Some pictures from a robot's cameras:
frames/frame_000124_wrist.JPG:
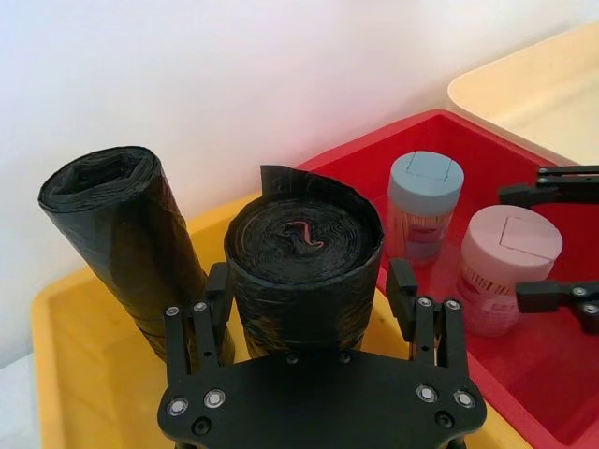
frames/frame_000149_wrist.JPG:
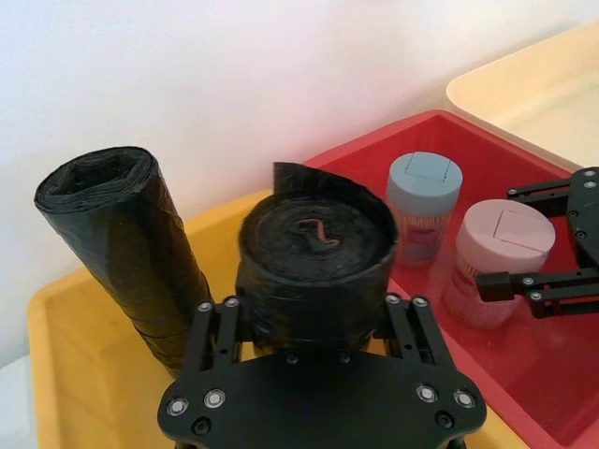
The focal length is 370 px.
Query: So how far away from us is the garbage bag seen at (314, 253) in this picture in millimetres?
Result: 116 mm
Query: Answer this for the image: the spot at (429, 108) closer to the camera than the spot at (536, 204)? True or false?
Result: false
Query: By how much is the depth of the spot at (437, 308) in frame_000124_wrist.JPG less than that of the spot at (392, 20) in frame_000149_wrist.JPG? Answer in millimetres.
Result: 161 mm
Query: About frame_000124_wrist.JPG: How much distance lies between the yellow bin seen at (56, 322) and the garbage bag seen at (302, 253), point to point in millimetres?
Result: 190 mm
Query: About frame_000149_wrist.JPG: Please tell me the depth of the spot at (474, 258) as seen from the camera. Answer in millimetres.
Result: 214 mm
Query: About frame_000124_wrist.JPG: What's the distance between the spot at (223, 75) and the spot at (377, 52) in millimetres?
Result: 146 mm
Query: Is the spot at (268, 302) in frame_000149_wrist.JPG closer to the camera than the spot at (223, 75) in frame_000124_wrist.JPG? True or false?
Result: true
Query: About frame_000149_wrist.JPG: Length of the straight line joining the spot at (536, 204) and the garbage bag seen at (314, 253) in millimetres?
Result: 168 mm
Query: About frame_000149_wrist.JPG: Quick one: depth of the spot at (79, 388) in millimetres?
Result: 207 mm
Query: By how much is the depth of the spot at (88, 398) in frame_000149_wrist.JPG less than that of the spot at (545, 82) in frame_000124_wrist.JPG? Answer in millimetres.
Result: 237 mm
